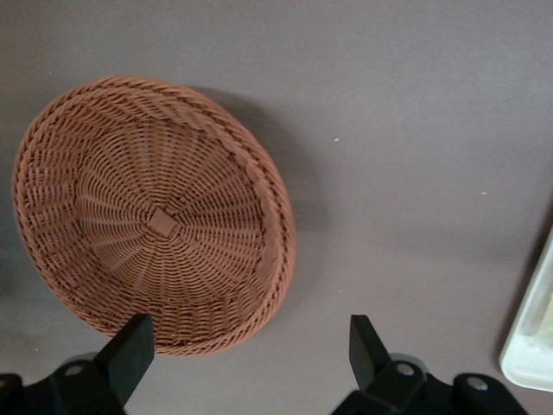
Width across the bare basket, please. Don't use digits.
twenty-nine centimetres
